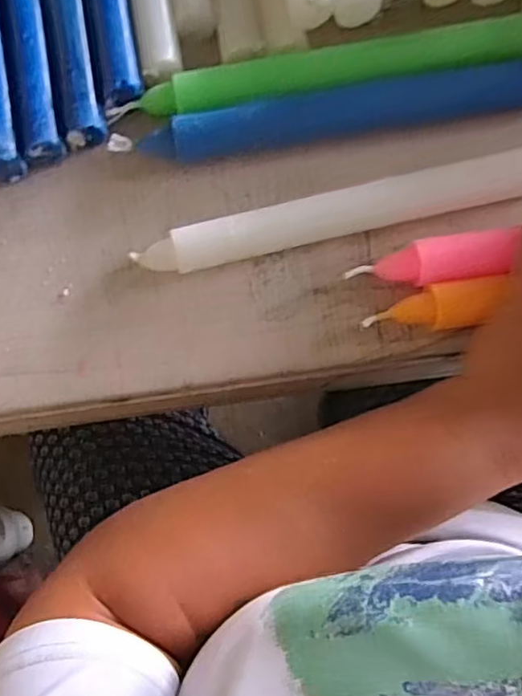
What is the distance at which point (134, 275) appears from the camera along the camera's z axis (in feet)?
1.110

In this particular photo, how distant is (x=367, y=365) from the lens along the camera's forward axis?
13.57 inches

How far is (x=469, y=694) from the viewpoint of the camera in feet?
0.646

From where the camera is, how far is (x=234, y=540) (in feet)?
0.889

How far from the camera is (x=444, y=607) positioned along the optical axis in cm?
22.5

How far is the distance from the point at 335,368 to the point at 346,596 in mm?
134

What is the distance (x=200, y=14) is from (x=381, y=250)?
0.159 m

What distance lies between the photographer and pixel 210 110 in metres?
0.345

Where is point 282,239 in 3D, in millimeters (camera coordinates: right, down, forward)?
(9, -53, 334)

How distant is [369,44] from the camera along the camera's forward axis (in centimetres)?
35.8

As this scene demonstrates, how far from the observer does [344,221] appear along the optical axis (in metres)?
0.341

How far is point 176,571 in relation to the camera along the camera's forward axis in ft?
0.855

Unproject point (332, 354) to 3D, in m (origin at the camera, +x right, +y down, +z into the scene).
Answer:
(0.035, 0.005, 0.335)

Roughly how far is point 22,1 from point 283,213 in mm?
189

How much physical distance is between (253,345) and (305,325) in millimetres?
29

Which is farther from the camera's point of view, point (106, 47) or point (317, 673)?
point (106, 47)

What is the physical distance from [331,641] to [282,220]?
0.668ft

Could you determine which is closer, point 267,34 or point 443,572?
point 443,572

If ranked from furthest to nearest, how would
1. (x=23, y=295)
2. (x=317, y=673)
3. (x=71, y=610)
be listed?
(x=23, y=295) > (x=71, y=610) > (x=317, y=673)

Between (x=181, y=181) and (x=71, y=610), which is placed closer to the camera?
(x=71, y=610)

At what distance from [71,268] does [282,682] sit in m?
0.235

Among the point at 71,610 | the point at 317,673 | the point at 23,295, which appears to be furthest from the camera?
the point at 23,295

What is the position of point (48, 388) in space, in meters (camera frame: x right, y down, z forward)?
(-0.114, 0.022, 0.321)
